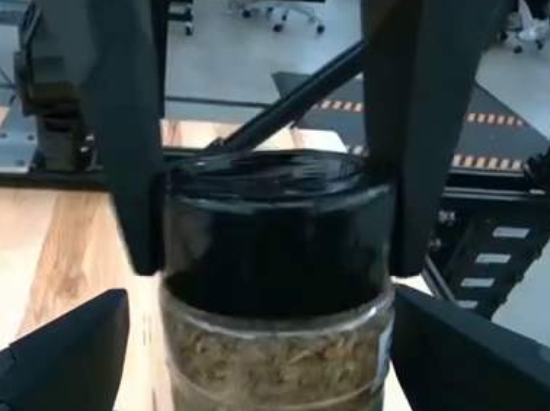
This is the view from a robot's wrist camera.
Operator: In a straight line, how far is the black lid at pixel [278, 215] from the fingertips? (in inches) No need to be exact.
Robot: Approx. 2 in
